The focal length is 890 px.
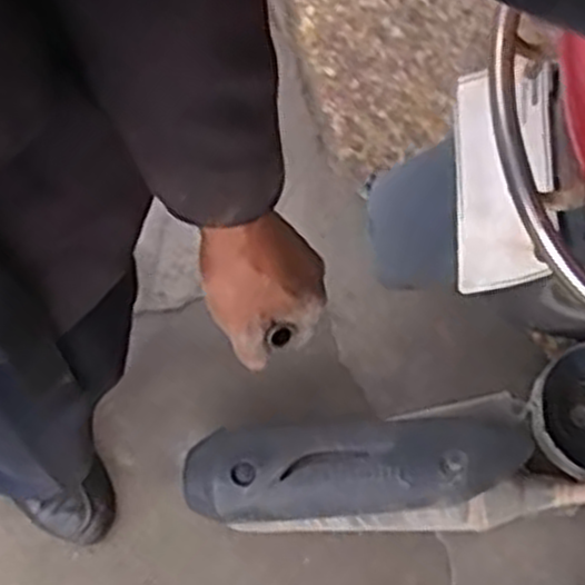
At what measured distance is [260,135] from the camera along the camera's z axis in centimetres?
47.1

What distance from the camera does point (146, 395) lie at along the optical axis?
1227 mm

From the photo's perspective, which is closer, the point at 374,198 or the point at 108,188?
the point at 108,188

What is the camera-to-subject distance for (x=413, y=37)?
52.92 inches

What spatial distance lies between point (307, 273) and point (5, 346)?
0.186 m

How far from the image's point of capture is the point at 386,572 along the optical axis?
3.722 feet

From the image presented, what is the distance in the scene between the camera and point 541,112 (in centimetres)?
75.7

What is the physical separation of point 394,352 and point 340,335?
7.7 cm

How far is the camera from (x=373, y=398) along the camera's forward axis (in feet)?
3.898

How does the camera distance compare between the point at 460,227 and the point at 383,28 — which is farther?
the point at 383,28

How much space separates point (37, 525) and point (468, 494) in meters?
0.615

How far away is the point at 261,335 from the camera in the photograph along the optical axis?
56.0 cm

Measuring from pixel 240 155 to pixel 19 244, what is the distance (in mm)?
138

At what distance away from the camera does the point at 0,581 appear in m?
1.231

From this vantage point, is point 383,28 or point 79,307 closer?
point 79,307

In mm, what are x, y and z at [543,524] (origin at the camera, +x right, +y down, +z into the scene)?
(333, 308, 1150)

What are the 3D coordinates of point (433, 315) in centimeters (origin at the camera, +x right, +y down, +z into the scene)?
(19.3, 3.1, 120.7)

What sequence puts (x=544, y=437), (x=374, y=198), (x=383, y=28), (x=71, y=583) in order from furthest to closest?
(x=383, y=28) → (x=71, y=583) → (x=544, y=437) → (x=374, y=198)

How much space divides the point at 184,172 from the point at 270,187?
5.6cm

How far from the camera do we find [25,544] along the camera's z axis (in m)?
1.236

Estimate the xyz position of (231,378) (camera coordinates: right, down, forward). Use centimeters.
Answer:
(-8.3, 12.0, 123.0)

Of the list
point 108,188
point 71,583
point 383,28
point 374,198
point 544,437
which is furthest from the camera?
point 383,28

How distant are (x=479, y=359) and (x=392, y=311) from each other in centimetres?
13.6
